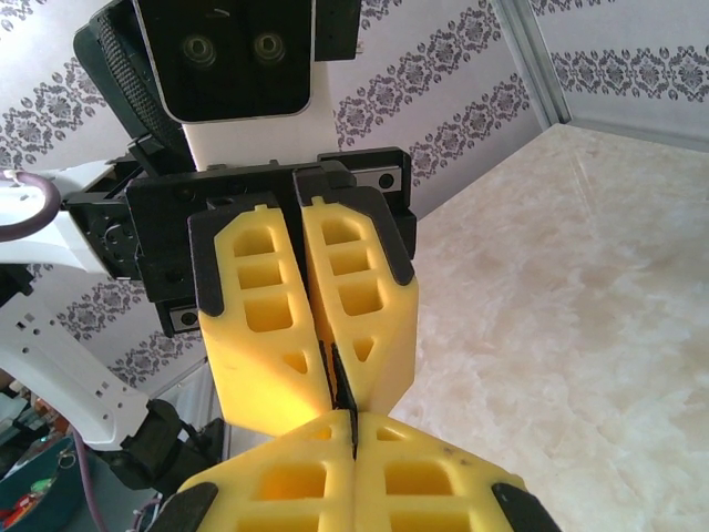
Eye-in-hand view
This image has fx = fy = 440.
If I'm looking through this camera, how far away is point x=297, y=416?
~9.8 centimetres
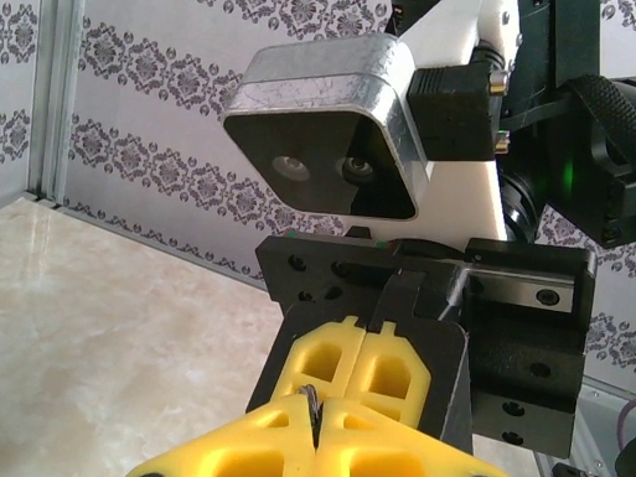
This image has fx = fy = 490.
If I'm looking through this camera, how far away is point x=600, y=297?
~67.6 centimetres
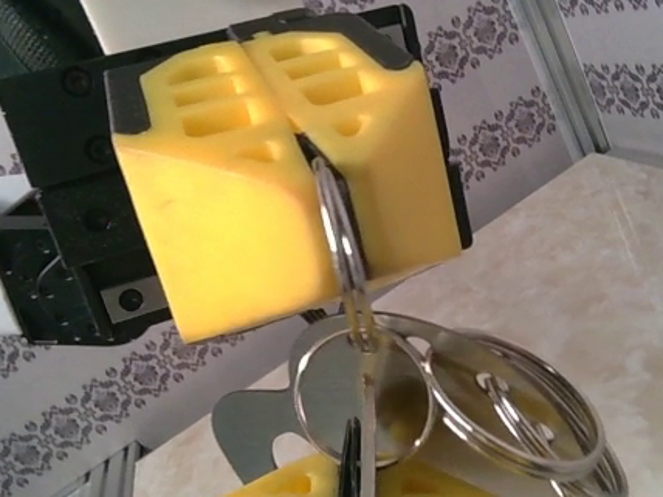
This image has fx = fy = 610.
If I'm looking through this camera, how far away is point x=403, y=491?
~7.9 centimetres
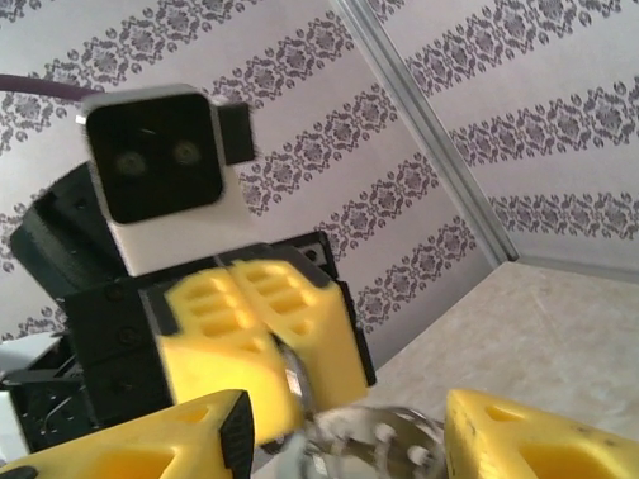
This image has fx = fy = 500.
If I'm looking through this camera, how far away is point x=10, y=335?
~70.9 centimetres
